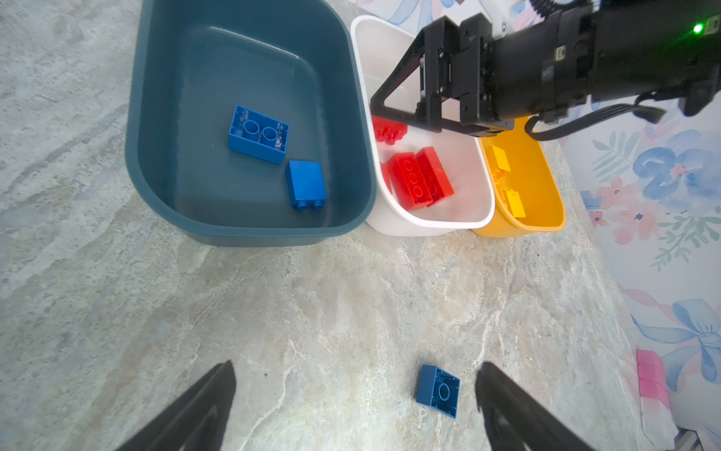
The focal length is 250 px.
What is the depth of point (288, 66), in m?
0.290
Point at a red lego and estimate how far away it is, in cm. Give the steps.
Pixel: (406, 176)
Edge pixels: (397, 153), (418, 208)
Apparent size = √((418 - 397)² + (208 - 153)²) = 59 px
Actual size ≈ 6.6 cm
Distance from the camera = focal length · actual size / apparent size = 250 · 6.6 / 59 = 28.0 cm
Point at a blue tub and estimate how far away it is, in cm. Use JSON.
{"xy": [264, 55], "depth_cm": 27.9}
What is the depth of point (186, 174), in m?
0.206
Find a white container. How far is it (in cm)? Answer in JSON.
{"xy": [381, 43], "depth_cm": 31.8}
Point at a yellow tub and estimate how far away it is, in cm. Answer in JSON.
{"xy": [529, 179], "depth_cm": 40.6}
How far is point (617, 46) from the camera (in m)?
0.144
